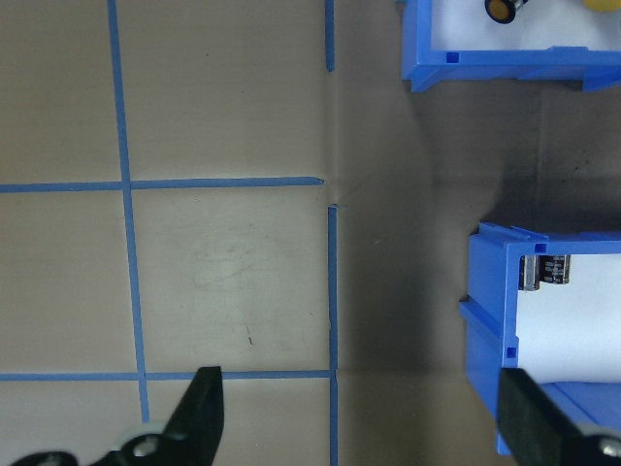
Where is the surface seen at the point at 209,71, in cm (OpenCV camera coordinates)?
(-11.8, -18.2, 50.3)

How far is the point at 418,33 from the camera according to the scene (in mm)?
368

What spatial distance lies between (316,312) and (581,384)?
326 mm

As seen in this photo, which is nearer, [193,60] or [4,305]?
[193,60]

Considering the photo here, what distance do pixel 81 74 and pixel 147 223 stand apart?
0.599 feet

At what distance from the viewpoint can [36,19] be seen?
19.62 inches

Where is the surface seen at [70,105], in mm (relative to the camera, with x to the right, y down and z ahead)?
(-279, -146, 512)

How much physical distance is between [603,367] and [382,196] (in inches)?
13.09

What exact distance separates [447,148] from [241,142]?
0.24 meters

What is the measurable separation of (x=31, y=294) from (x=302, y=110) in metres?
0.40

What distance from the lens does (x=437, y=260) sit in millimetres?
532

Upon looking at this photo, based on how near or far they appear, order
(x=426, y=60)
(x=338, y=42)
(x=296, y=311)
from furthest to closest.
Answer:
(x=296, y=311) → (x=338, y=42) → (x=426, y=60)

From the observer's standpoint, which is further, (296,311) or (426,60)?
(296,311)

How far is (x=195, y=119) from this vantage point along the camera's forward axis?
0.51 metres

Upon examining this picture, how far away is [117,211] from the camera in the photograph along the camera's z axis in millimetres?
530

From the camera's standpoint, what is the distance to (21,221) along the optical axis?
0.53 metres

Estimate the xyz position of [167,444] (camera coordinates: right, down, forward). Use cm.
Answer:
(-3.5, 5.0, 10.6)

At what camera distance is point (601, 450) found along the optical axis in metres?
0.10

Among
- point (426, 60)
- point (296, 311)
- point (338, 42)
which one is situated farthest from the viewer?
point (296, 311)

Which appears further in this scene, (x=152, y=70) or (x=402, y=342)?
(x=402, y=342)

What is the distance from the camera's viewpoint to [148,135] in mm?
516

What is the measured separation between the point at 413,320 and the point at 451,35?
12.75 inches

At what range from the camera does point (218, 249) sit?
53.5 cm
